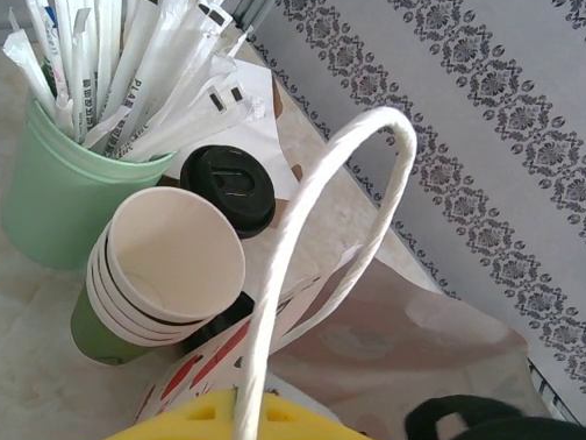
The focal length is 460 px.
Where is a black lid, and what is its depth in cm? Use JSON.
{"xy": [228, 181], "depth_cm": 37.9}
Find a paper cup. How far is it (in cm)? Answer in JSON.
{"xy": [178, 256], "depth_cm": 33.0}
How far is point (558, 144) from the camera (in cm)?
58.6
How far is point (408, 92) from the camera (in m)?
0.682
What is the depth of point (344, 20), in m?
0.702
